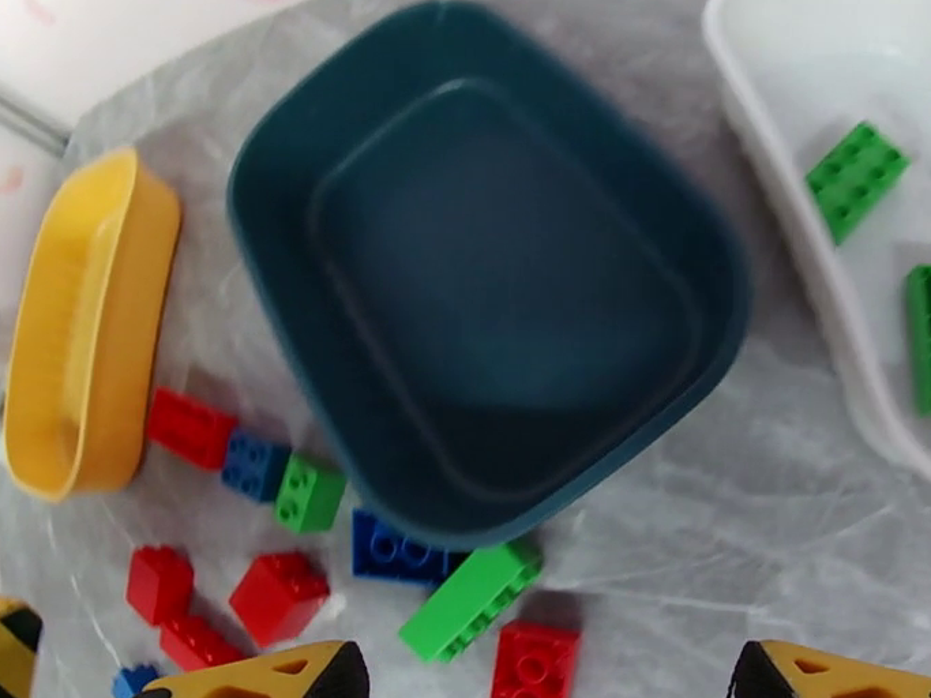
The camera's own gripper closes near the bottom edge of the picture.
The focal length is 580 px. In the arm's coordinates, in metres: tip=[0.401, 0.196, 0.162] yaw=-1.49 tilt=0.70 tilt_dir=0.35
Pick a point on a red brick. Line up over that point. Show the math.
Red brick: pixel (532, 687)
Going straight down, the gripper lands at: (631, 571)
Error right in the image ≈ -0.039 m
Error up in the image ≈ -0.049 m
Image right, in the arm's axes = (cos(yaw), sin(yaw)) = (cos(-1.49), sin(-1.49)) = (0.081, -0.997)
Image up, in the arm's axes = (-sin(yaw), cos(yaw)) = (0.997, 0.081)
Move = error right × image right + error up × image up = -0.039 × (0.081, -0.997) + (-0.049) × (0.997, 0.081) = (-0.052, 0.035) m
New position = tip + move = (0.401, 0.196) + (-0.052, 0.035) = (0.349, 0.231) m
Distance to move = √((-0.052)² + 0.035²) = 0.063 m
Lined up already (within 0.02 m)? 0.063 ≥ 0.02, so no
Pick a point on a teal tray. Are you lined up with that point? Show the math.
Teal tray: pixel (505, 284)
Going straight down, the gripper lands at: (631, 571)
Error right in the image ≈ -0.054 m
Error up in the image ≈ 0.131 m
Image right, in the arm's axes = (cos(yaw), sin(yaw)) = (cos(-1.49), sin(-1.49)) = (0.081, -0.997)
Image up, in the arm's axes = (-sin(yaw), cos(yaw)) = (0.997, 0.081)
Move = error right × image right + error up × image up = -0.054 × (0.081, -0.997) + 0.131 × (0.997, 0.081) = (0.126, 0.064) m
New position = tip + move = (0.401, 0.196) + (0.126, 0.064) = (0.527, 0.260) m
Distance to move = √(0.126² + 0.064²) = 0.141 m
Lined up (within 0.02 m)? 0.141 ≥ 0.02, so no
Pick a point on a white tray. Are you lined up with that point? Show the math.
White tray: pixel (870, 66)
Going straight down, the gripper lands at: (631, 571)
Error right in the image ≈ 0.155 m
Error up in the image ≈ 0.252 m
Image right, in the arm's axes = (cos(yaw), sin(yaw)) = (cos(-1.49), sin(-1.49)) = (0.081, -0.997)
Image up, in the arm's axes = (-sin(yaw), cos(yaw)) = (0.997, 0.081)
Move = error right × image right + error up × image up = 0.155 × (0.081, -0.997) + 0.252 × (0.997, 0.081) = (0.264, -0.134) m
New position = tip + move = (0.401, 0.196) + (0.264, -0.134) = (0.665, 0.062) m
Distance to move = √(0.264² + (-0.134)²) = 0.296 m
Lined up (within 0.02 m)? 0.296 ≥ 0.02, so no
